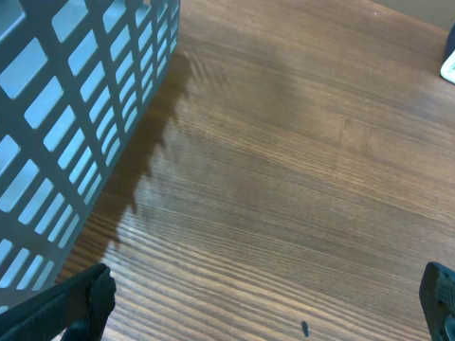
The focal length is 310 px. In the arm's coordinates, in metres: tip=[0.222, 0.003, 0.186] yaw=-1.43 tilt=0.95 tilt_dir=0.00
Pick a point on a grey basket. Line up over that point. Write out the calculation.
Grey basket: pixel (65, 58)
Spot straight below the gripper: (220, 313)
Gap right in the image ≈ -0.095 m
Gap up in the image ≈ 0.102 m
Image right, in the arm's axes = (cos(yaw), sin(yaw)) = (cos(-1.43), sin(-1.43)) = (0.140, -0.990)
Image up, in the arm's axes = (-sin(yaw), cos(yaw)) = (0.990, 0.140)
Move = gap right * image right + gap up * image up = -0.095 * (0.140, -0.990) + 0.102 * (0.990, 0.140) = (0.088, 0.108) m
New position = tip + move = (0.222, 0.003) + (0.088, 0.108) = (0.310, 0.111) m
Length of the move = sqrt(0.088^2 + 0.108^2) = 0.139 m
Lined up before the move (within 0.02 m)? 0.139 >= 0.02, so no
